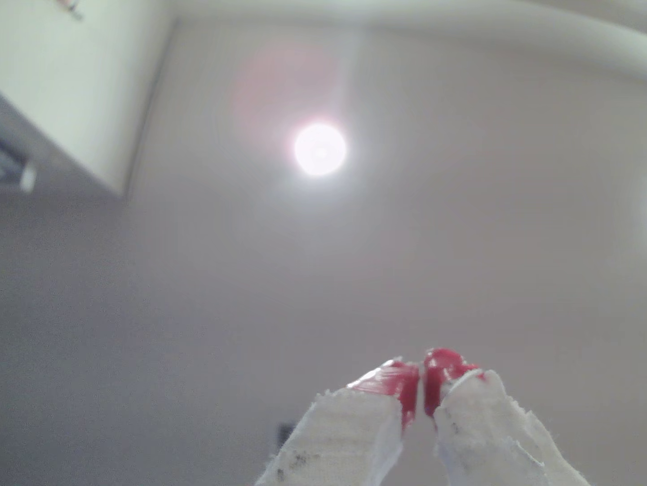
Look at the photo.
Q1. Pixel (346, 342) — depth? Give it in centimeters. No need to be exact. Just the number.
A1. 104

Q2. Camera-to-pixel (552, 181) range? Give it in centimeters. No need to be exact. Just the number.
A2. 110

Q3. What's the camera's distance to pixel (604, 235)? Give it in centimeters. No need to be exact. Just the number.
A3. 108

Q4. Compared with pixel (305, 363), is pixel (189, 35) closer to the camera?
A4. no

